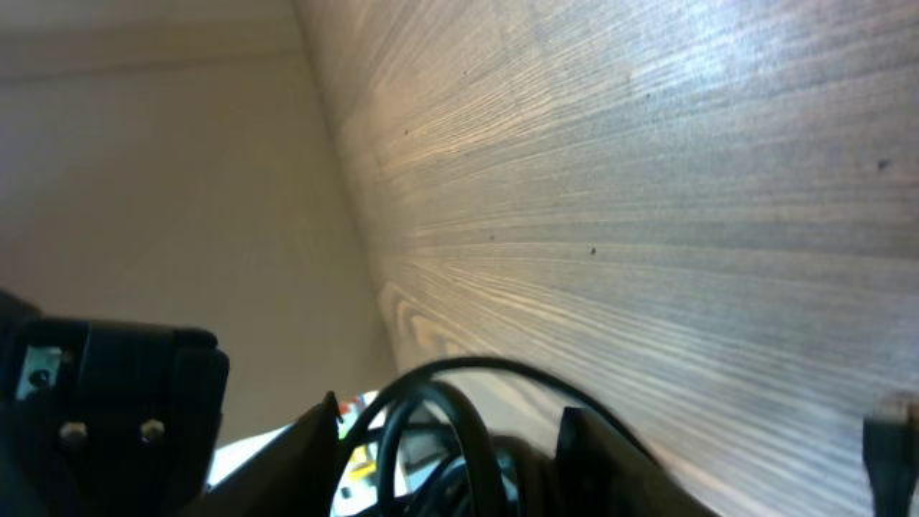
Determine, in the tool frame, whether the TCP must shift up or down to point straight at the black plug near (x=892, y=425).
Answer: Down
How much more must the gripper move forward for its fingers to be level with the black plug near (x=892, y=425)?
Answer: 66 mm
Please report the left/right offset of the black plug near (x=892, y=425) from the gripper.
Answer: Right: 170 mm
